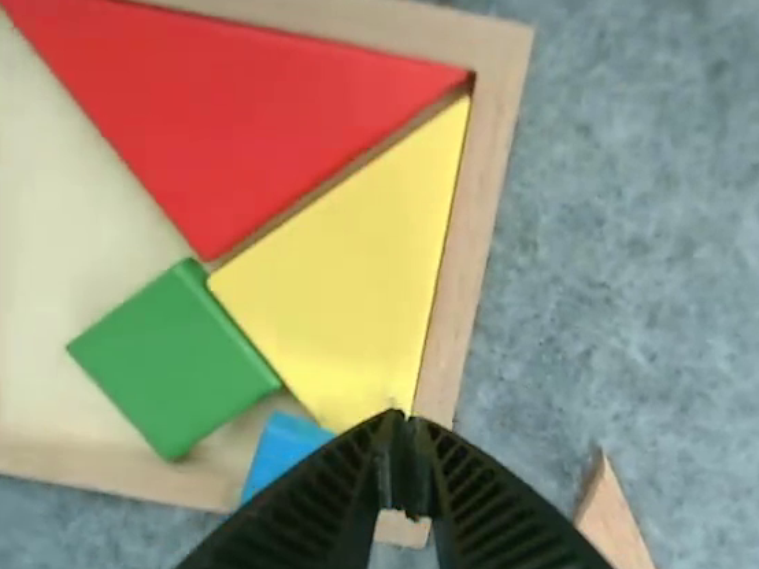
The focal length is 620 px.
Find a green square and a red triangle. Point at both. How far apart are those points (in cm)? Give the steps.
Green square: at (166, 354), depth ≈ 13.7 cm
Red triangle: at (230, 117), depth ≈ 12.5 cm
Gap across the image ≈ 5.2 cm
Depth gap = 13.7 − 12.5 = 1.2 cm
Straight-line distance = √(gap across the image² + depth gap²) = √(5.2² + 1.2²) = 5.3 cm
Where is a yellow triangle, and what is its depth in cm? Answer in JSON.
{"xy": [330, 295], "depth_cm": 13.4}
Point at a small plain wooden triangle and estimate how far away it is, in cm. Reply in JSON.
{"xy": [604, 521], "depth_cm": 14.7}
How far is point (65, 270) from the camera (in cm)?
13.9
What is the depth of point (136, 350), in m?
0.14
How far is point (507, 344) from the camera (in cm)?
14.5
